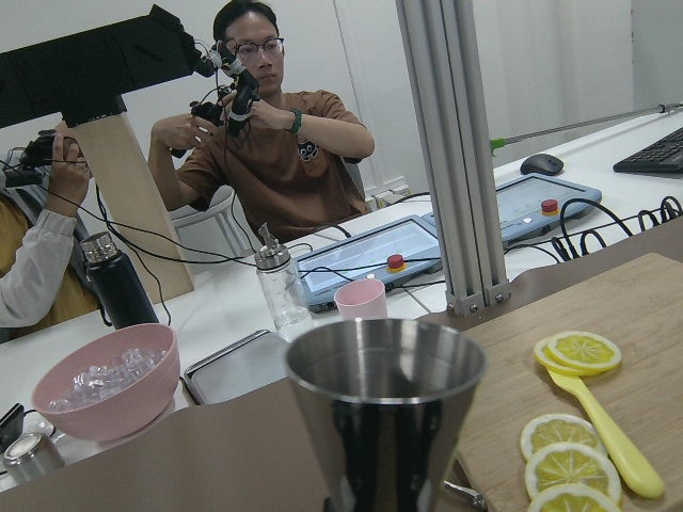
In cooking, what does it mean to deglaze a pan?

Loosening browned bits with liquid

Please identify which of pixel (38, 354) and the shiny cone at pixel (384, 410) is nearest the camera. Reply in plain English.

It's the shiny cone at pixel (384, 410).

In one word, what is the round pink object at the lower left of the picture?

Bowl

Between the shiny cone at pixel (384, 410) and pixel (245, 336), how far is it? Reply in plain English.

Approximately 733 millimetres.

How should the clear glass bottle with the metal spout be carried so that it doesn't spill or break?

Upright, with a gentle grip

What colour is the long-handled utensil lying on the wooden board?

Yellow

Compared with pixel (52, 196), is pixel (413, 252) closer to the camera?

Yes.

